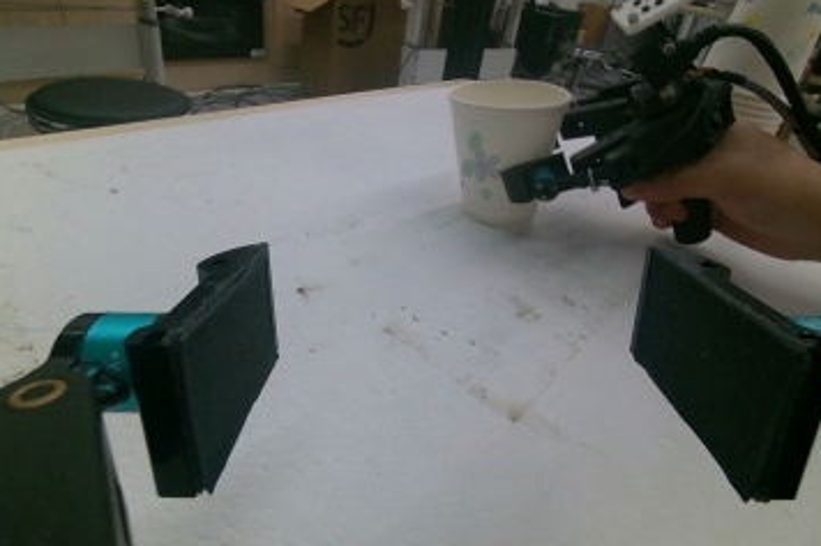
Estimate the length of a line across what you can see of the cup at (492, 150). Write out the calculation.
True size ≈ 10.4 cm
Edges: (472, 217), (515, 78)
Apparent size = √((515 − 472)² + (217 − 78)²) = 145 px
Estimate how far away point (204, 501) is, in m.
0.157
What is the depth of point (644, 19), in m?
0.273
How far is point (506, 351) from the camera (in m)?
0.238
